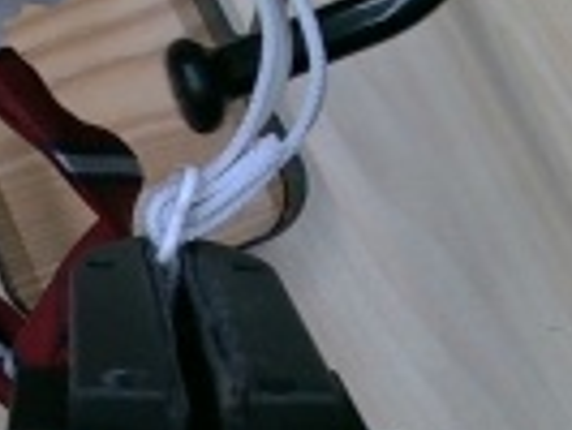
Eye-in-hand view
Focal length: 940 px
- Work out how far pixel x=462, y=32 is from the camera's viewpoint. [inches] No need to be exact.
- 14 in
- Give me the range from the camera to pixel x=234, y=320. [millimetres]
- 89 mm
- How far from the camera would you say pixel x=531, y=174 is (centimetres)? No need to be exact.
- 35 cm
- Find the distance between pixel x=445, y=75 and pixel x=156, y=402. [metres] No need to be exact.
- 0.28 m
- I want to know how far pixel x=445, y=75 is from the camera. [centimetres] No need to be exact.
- 35 cm
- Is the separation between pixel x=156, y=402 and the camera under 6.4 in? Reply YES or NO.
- YES
